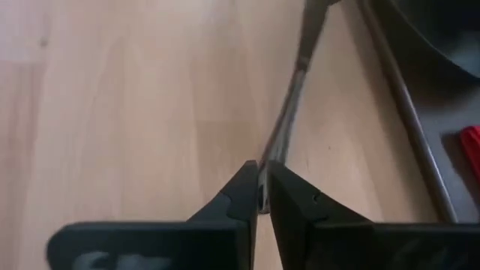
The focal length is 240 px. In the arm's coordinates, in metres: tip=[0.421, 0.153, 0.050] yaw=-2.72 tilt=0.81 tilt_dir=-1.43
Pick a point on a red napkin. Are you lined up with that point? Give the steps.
Red napkin: pixel (470, 133)
Where the gripper would land if it went straight down: (234, 194)
Offset right in the image ~ 0.243 m
Offset up in the image ~ 0.071 m
Image right, in the arm's axes = (cos(yaw), sin(yaw)) = (cos(-2.72), sin(-2.72)) = (-0.912, -0.409)
Image up, in the arm's axes = (-sin(yaw), cos(yaw)) = (0.409, -0.912)
Move = offset right * image right + offset up * image up = 0.243 * (-0.912, -0.409) + 0.071 * (0.409, -0.912) = (-0.193, -0.164) m
Target = tip + move = (0.421, 0.153) + (-0.193, -0.164) = (0.228, -0.011) m
Distance to move = sqrt((-0.193)**2 + (-0.164)**2) = 0.253 m
Lined up (within 0.02 m)? 0.253 >= 0.02, so no
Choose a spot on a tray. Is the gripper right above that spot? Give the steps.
Tray: pixel (437, 97)
Where the gripper would land if it went straight down: (234, 194)
Offset right in the image ~ 0.223 m
Offset up in the image ~ 0.113 m
Image right, in the arm's axes = (cos(yaw), sin(yaw)) = (cos(-2.72), sin(-2.72)) = (-0.912, -0.409)
Image up, in the arm's axes = (-sin(yaw), cos(yaw)) = (0.409, -0.912)
Move = offset right * image right + offset up * image up = 0.223 * (-0.912, -0.409) + 0.113 * (0.409, -0.912) = (-0.157, -0.194) m
Target = tip + move = (0.421, 0.153) + (-0.157, -0.194) = (0.264, -0.041) m
Distance to move = sqrt((-0.157)**2 + (-0.194)**2) = 0.250 m
Lined up (within 0.02 m)? 0.250 >= 0.02, so no
